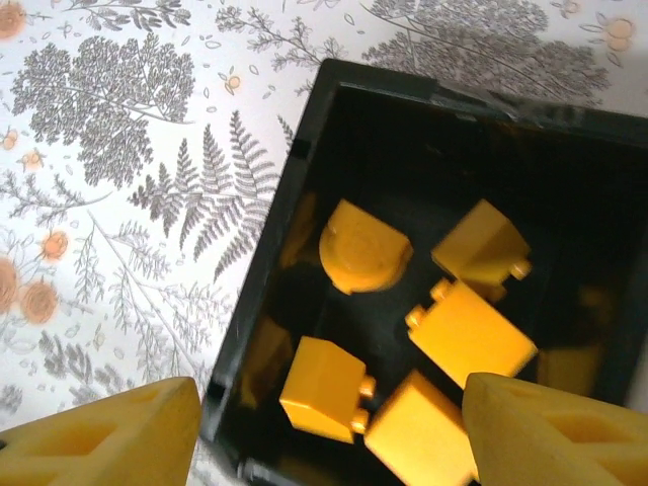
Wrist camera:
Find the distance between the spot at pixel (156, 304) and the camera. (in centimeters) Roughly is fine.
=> It's roughly 24 centimeters from the lens.
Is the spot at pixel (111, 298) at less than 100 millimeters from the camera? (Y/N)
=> N
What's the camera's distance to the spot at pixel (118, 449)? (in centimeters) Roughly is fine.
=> It's 6 centimeters away.
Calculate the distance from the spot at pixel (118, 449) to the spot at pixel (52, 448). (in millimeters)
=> About 14 millimeters, straight-line.
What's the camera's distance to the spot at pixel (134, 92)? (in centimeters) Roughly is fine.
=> Maybe 26 centimeters.
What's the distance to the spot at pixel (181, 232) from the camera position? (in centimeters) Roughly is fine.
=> Close to 24 centimeters.
